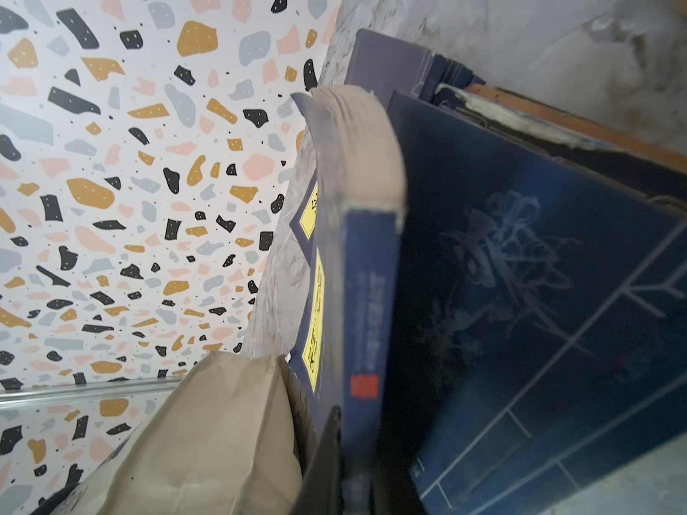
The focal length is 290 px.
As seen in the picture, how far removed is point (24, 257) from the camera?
58.2 centimetres

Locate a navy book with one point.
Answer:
(360, 290)

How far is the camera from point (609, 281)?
0.065 metres

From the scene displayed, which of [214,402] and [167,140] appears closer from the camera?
[214,402]

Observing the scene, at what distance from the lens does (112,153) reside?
51.5 centimetres

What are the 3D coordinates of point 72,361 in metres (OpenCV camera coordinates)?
(-0.680, 0.245, 0.763)

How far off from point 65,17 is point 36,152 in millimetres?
205

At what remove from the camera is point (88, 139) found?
493 millimetres

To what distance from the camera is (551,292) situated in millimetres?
77

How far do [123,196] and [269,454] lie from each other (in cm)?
51.4

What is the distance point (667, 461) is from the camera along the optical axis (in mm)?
99

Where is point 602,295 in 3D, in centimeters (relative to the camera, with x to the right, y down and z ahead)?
(6.3, 0.8, 6.7)

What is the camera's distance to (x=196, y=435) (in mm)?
335

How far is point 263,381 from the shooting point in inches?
16.40

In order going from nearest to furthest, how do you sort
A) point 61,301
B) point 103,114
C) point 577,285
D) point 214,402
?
point 577,285 → point 214,402 → point 103,114 → point 61,301

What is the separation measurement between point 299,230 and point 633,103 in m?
0.259

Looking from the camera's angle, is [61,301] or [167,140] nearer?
[167,140]
